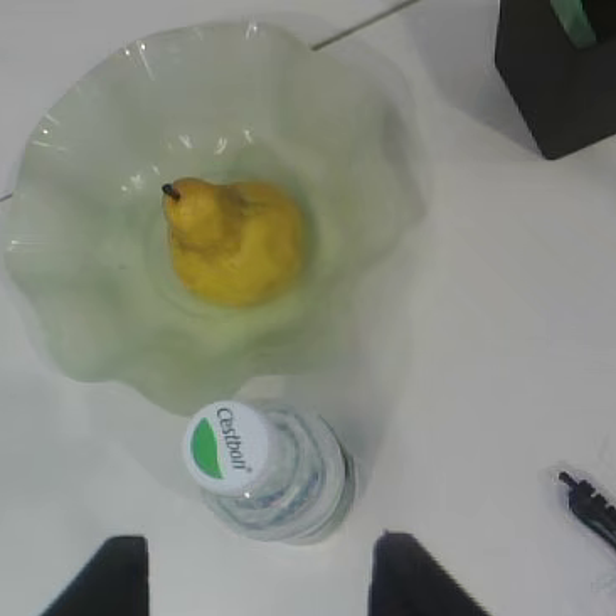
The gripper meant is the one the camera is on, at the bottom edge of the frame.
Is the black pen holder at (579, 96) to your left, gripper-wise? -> No
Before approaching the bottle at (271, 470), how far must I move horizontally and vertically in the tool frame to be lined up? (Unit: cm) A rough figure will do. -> It's 1 centimeter right and 6 centimeters down in the gripper's frame.
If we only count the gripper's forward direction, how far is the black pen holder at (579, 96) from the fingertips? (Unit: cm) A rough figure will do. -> About 31 centimeters, forward only.
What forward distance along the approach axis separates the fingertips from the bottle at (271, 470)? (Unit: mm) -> Approximately 145 millimeters.
